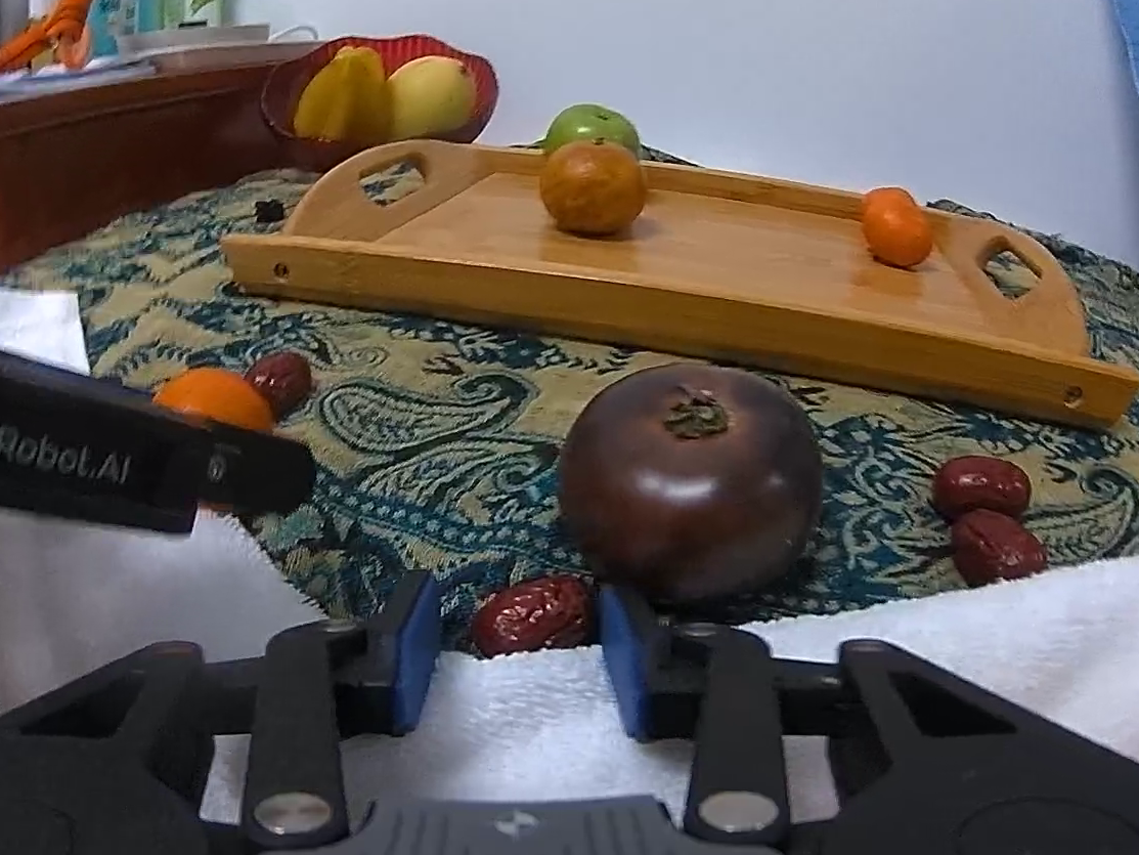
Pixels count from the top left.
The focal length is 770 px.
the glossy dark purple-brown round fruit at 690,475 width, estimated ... 6 centimeters.
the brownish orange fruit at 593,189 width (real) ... 5 centimeters.
